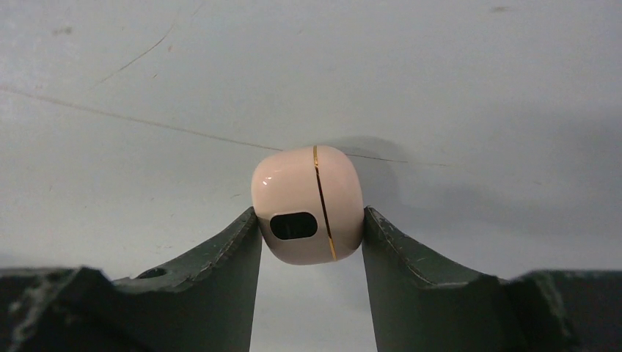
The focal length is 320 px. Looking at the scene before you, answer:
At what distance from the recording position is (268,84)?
0.13 m

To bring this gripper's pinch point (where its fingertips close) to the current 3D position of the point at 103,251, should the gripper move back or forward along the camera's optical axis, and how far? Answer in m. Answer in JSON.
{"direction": "forward", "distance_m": 0.019}

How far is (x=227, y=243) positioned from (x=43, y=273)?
63 millimetres

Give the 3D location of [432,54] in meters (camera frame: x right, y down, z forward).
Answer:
(0.047, -0.049, 0.124)

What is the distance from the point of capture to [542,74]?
12.7cm

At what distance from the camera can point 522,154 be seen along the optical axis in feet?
0.46

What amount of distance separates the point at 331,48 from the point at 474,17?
0.180 feet

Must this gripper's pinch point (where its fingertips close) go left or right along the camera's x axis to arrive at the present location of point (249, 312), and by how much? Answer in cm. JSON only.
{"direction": "left", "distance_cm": 2.2}

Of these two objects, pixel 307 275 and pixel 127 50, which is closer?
pixel 127 50

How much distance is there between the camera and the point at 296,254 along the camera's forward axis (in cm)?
13.2

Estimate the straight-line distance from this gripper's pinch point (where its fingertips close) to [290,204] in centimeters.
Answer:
3.0

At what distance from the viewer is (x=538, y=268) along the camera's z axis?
16.9 centimetres

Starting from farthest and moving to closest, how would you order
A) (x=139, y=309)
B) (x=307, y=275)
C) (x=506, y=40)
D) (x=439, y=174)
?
(x=307, y=275)
(x=439, y=174)
(x=506, y=40)
(x=139, y=309)

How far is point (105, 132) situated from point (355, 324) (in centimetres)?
16.8

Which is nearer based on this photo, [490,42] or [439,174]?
[490,42]

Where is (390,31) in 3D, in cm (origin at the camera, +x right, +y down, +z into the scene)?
(3.0, -5.6, 12.1)

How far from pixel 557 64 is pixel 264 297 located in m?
0.18

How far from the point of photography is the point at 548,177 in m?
0.15

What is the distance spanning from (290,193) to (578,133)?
0.13m

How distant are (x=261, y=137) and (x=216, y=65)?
0.113 ft

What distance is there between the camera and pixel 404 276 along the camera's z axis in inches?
2.99

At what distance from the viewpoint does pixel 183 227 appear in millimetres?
161

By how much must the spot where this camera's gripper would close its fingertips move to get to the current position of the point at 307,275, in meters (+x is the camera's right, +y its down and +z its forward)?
(-0.003, 0.037, 0.024)

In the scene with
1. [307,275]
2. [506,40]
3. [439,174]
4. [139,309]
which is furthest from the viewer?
[307,275]

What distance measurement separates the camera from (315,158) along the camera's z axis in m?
0.12

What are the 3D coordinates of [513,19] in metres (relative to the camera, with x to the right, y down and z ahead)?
(0.076, -0.060, 0.118)
